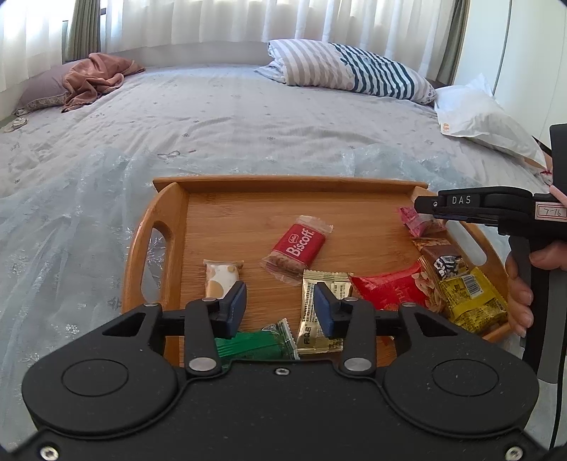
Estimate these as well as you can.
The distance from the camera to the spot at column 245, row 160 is 377mm.
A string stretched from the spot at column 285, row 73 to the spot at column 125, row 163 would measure 839mm.
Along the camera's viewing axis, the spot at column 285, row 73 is 928mm out.
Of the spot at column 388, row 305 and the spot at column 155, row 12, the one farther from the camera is the spot at column 155, row 12.
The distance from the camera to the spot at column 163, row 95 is 682mm.
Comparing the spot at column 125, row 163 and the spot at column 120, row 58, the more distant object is the spot at column 120, row 58.
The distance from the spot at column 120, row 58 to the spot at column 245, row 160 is 1201mm.
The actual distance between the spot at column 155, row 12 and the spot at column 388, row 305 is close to 1672mm.
